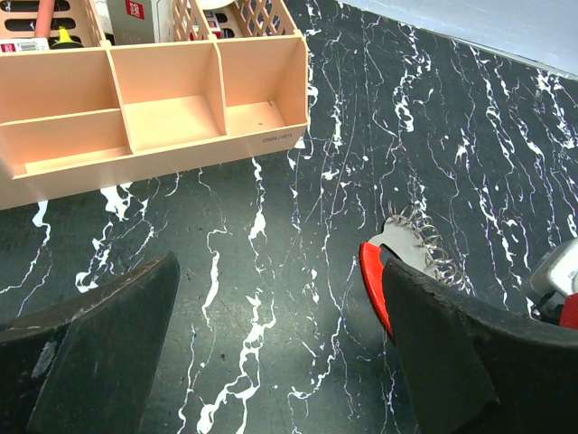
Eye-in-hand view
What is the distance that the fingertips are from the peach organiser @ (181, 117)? 218 mm.
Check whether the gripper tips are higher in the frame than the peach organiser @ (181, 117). No.
